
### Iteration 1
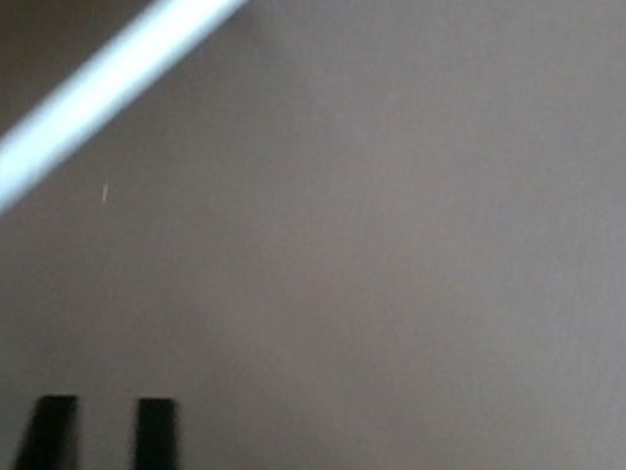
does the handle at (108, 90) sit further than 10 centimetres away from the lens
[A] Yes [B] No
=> [A] Yes
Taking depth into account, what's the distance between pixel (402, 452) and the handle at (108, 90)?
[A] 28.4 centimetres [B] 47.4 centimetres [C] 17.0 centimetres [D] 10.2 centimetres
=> [C] 17.0 centimetres

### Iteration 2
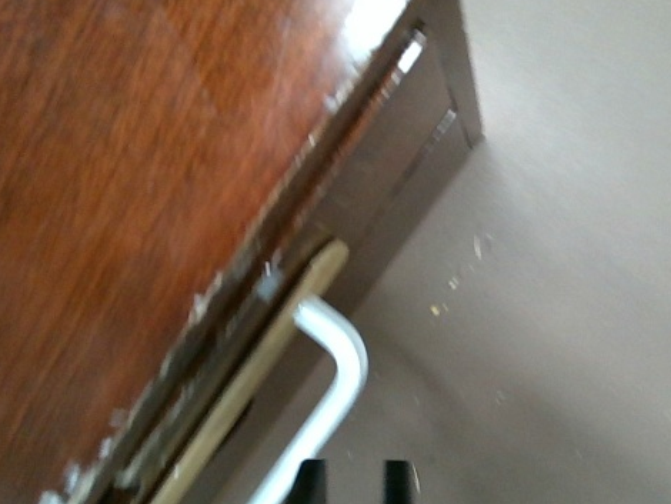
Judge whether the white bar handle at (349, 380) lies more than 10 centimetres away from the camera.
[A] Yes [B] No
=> [A] Yes
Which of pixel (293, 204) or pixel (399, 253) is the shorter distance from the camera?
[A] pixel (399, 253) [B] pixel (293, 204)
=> [B] pixel (293, 204)
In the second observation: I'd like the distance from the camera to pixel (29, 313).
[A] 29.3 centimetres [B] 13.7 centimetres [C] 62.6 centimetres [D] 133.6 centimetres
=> [B] 13.7 centimetres
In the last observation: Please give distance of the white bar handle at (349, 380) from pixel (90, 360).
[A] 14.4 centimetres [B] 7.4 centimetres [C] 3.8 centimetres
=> [B] 7.4 centimetres
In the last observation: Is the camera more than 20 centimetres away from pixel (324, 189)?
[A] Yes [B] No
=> [B] No
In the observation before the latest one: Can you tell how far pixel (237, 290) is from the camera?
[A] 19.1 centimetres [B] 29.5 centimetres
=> [B] 29.5 centimetres
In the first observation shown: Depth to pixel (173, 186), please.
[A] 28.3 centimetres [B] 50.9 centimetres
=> [A] 28.3 centimetres
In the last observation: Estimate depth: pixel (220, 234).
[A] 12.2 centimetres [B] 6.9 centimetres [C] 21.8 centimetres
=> [A] 12.2 centimetres
